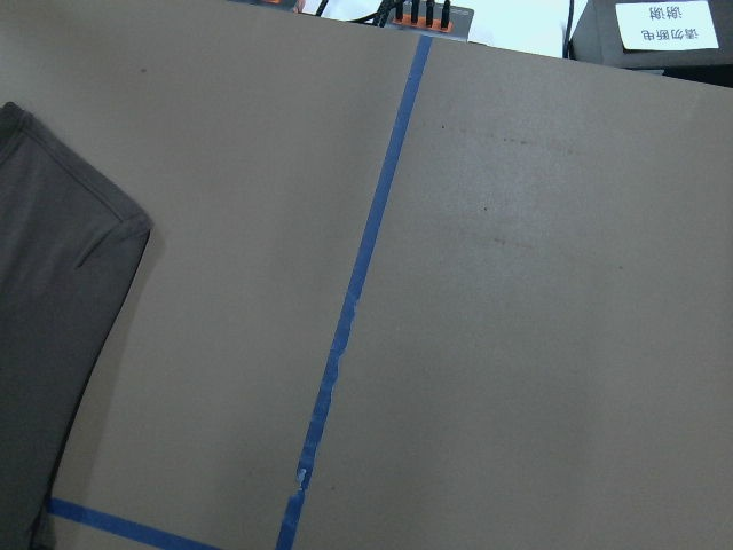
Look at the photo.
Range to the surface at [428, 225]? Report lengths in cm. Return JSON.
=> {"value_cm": 38.3}
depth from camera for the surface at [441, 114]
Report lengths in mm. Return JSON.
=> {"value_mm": 407}
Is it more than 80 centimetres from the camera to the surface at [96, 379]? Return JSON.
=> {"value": false}
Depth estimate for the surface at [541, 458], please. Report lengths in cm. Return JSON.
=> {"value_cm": 33.6}
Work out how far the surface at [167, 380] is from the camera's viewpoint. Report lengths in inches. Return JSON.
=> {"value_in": 14.3}
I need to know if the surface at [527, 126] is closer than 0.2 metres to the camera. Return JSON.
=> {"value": false}
